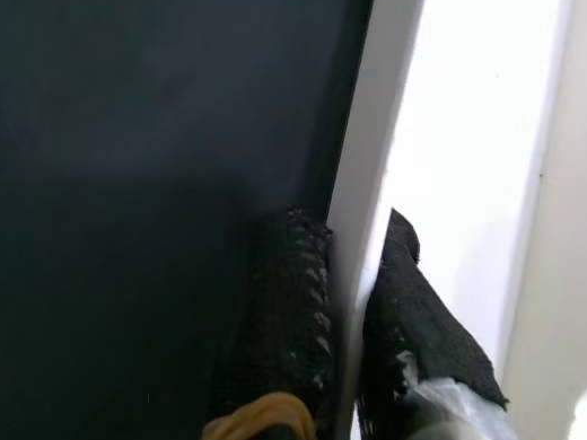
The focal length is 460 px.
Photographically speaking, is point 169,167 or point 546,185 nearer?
point 169,167

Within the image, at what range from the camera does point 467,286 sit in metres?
0.151

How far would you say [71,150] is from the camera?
10.6cm

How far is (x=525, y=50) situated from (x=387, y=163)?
0.384 ft

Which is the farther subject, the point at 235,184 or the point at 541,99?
the point at 541,99

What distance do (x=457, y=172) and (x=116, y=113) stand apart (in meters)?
0.099

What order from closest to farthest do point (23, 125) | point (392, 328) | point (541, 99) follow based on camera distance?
point (392, 328) → point (23, 125) → point (541, 99)

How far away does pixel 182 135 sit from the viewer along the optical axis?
0.375ft

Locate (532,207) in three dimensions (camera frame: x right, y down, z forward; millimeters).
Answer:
(90, -5, 171)

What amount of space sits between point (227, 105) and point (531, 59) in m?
0.110

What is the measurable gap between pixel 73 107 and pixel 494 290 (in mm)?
144

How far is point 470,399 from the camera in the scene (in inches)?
2.25

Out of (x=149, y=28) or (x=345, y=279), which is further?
(x=149, y=28)

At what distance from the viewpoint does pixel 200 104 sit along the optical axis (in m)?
0.115

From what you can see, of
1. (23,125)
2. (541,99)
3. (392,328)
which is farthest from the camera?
(541,99)

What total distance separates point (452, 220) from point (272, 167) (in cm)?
6.0

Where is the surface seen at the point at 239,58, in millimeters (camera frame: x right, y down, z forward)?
(-14, -43, 118)

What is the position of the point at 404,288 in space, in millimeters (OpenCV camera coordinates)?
(16, 10, 66)

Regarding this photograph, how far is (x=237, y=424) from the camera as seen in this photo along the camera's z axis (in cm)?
5.4

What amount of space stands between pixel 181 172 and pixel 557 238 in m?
0.152

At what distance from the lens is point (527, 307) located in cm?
18.5

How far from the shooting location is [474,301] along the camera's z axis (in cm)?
15.5

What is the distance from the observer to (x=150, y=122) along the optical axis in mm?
112
